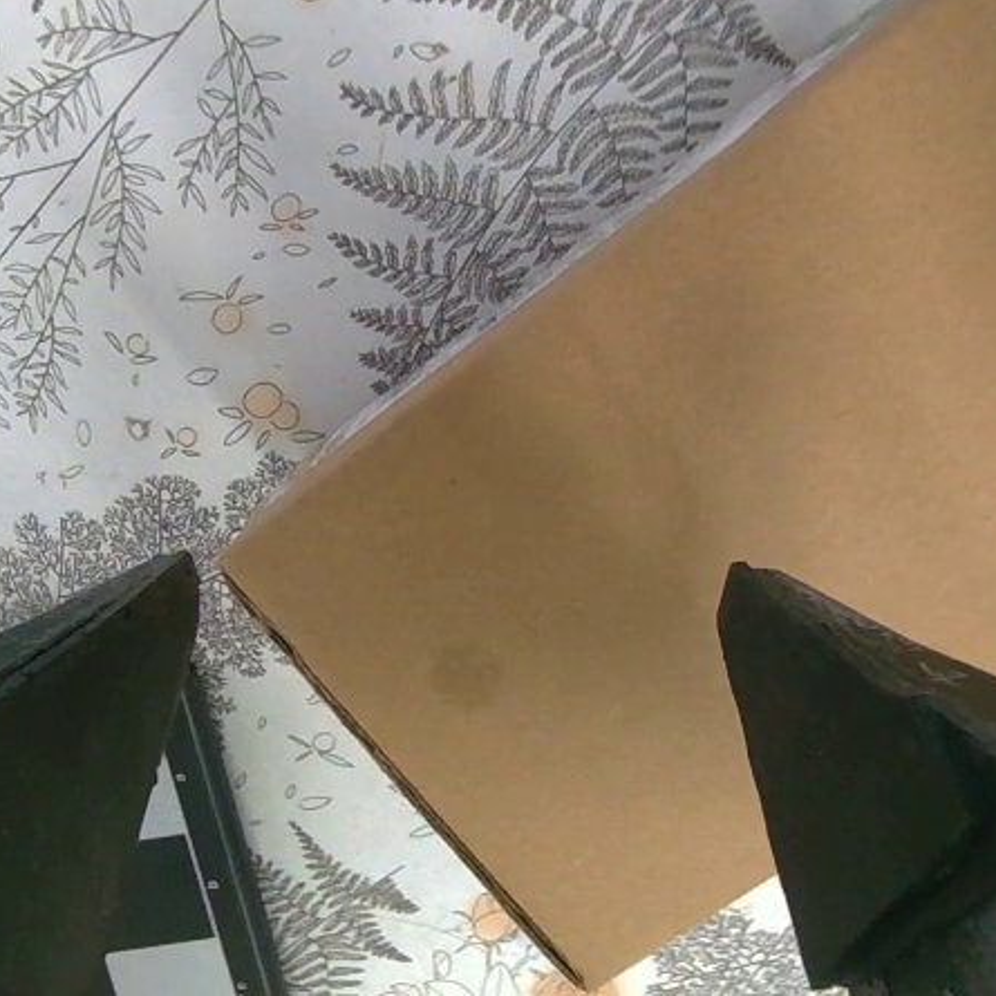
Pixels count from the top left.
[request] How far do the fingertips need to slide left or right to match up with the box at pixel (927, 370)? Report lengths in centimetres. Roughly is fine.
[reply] right by 8 cm
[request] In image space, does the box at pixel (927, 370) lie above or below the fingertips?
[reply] above
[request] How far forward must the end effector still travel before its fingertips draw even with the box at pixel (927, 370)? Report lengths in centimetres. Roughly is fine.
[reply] roughly 4 cm
